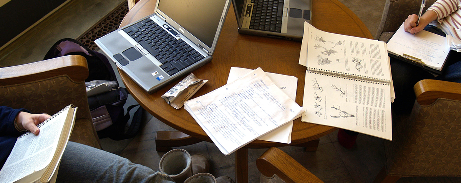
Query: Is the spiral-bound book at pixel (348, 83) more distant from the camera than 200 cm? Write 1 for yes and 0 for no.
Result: 0
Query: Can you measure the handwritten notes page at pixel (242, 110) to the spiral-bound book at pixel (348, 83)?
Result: Approx. 35.2 cm
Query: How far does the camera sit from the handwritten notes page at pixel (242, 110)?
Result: Approx. 100.2 cm
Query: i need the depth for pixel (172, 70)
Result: Approx. 106.8 cm
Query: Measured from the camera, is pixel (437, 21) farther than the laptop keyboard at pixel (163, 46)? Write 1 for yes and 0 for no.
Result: 1
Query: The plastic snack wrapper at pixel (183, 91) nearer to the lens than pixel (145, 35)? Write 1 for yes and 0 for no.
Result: 1
